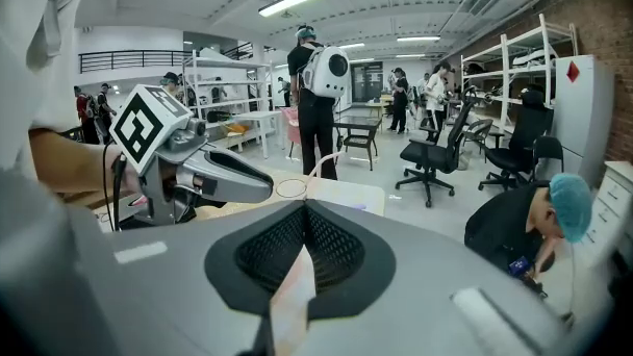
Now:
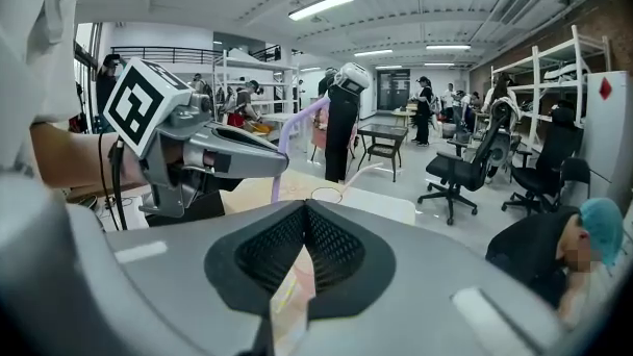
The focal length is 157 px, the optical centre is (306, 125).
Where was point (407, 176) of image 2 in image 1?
[383, 164]
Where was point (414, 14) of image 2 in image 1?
[384, 7]
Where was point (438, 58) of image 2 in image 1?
[409, 50]
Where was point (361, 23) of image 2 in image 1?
[332, 18]
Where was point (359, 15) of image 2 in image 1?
[330, 9]
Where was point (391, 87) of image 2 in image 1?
[365, 80]
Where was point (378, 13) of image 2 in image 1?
[349, 7]
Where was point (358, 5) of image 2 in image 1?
[329, 0]
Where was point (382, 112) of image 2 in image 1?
[357, 105]
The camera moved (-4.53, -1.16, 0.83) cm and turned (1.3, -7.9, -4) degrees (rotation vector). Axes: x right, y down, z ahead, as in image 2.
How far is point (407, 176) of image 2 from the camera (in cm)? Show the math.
In image 1: (383, 164)
Lens distortion: too large to triangulate
Depth by eye ~ 202.5 cm
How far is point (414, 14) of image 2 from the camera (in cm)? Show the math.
In image 1: (384, 7)
Lens distortion: too large to triangulate
Depth by eye ~ 260.2 cm
